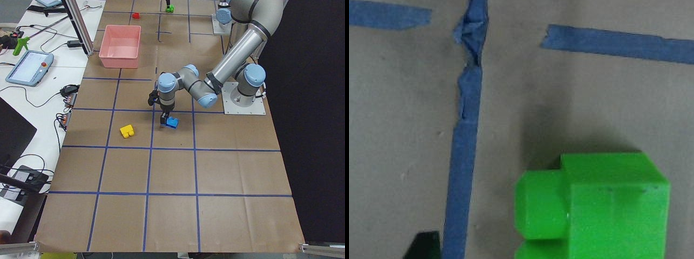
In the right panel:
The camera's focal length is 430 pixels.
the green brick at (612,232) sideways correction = Right 0.015 meters
